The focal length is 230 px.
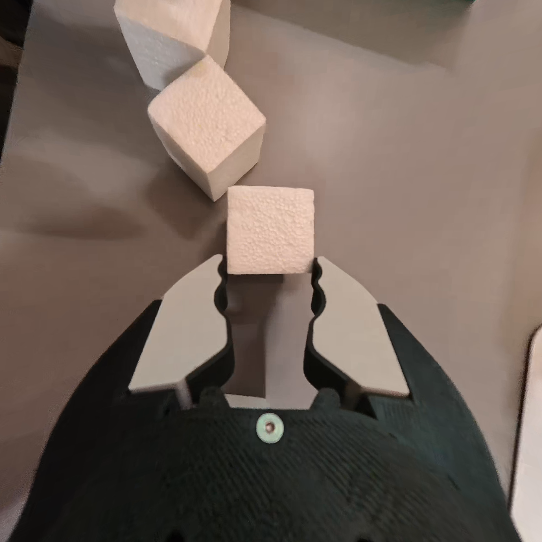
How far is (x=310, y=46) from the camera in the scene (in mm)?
190

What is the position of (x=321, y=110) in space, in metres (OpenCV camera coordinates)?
(0.042, -0.135, 0.192)

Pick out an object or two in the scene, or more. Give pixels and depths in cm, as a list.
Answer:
- foam cube (270, 231): 12.7 cm

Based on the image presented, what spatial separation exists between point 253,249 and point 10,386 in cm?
18.8

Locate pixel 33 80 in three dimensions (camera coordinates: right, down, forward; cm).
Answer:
(-16.2, -13.0, 15.4)

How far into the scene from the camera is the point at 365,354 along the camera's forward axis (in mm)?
72

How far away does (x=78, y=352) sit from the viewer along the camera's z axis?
0.521ft

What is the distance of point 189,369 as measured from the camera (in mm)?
66

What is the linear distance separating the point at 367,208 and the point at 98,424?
213 millimetres

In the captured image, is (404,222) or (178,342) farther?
(404,222)

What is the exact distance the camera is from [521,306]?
0.231m

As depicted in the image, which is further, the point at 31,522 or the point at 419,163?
the point at 419,163

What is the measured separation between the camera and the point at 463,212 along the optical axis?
8.60 inches

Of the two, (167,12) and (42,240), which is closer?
(167,12)

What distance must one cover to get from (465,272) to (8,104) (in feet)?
1.580

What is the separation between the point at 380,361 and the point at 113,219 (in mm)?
186

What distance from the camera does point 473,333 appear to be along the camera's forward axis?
220 millimetres

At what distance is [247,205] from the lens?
0.125 metres
